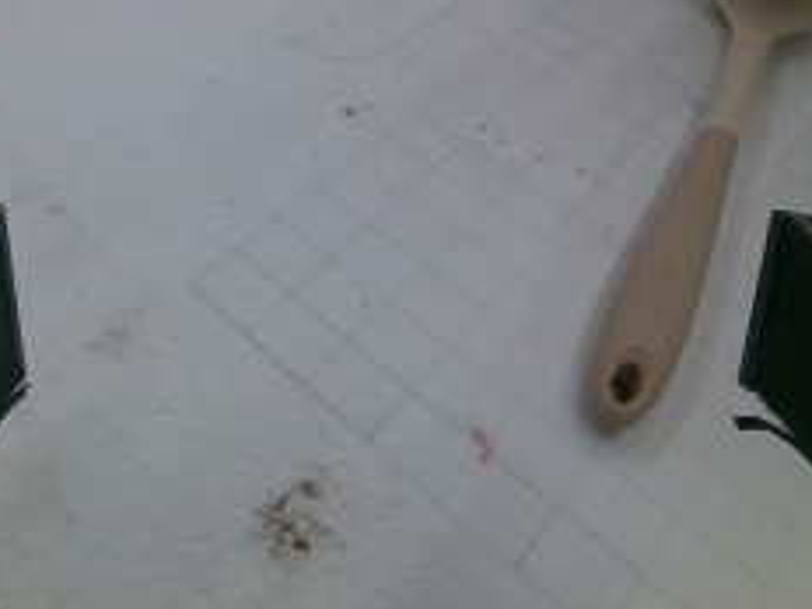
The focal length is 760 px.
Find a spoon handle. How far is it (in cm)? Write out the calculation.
Location: (656, 292)
Edge pixels: (628, 267), (698, 290)
Apparent span = √((698 - 628)² + (290 - 267)²) = 74 px
Physical span ≈ 2.1 cm
Depth = focal length · physical span / apparent span = 760 · 2.1 / 74 = 21.6 cm
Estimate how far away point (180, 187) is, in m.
0.264
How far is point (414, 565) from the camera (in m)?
0.184
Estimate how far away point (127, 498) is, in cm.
19.0
